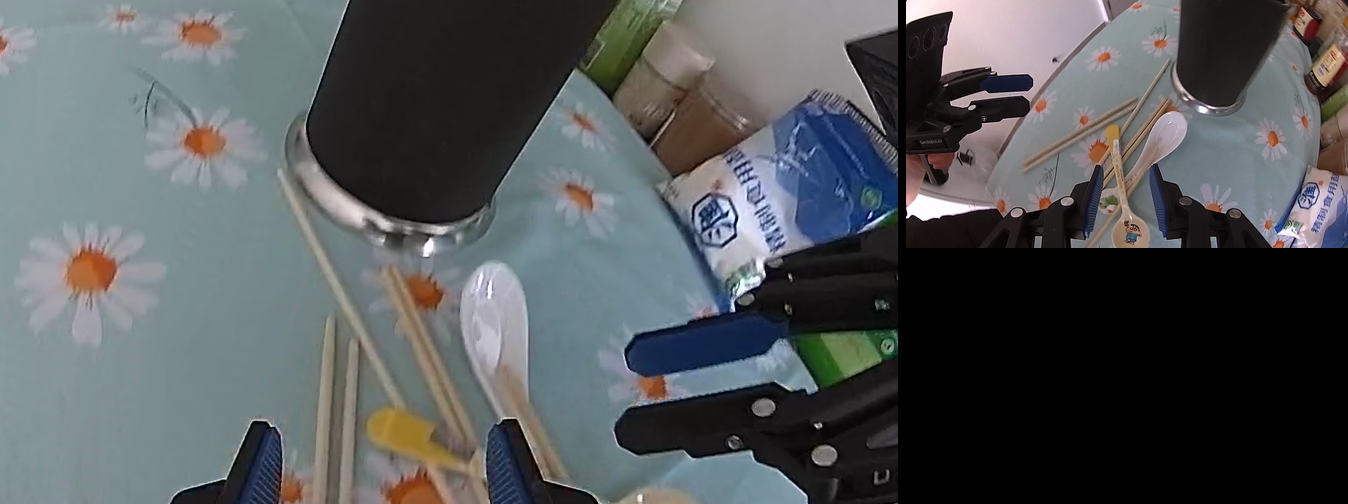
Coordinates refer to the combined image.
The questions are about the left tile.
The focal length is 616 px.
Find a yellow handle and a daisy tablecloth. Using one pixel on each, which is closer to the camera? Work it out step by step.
Yellow handle: pixel (409, 431), depth ≈ 22.8 cm
Daisy tablecloth: pixel (109, 98), depth ≈ 29.1 cm
Compare the depths: 22.8 < 29.1
Answer: yellow handle
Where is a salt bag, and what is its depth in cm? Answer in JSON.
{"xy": [802, 187], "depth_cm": 35.6}
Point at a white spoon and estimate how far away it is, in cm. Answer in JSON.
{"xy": [495, 316], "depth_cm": 26.1}
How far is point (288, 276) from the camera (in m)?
0.26
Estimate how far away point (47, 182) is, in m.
0.25
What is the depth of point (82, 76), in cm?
29.3
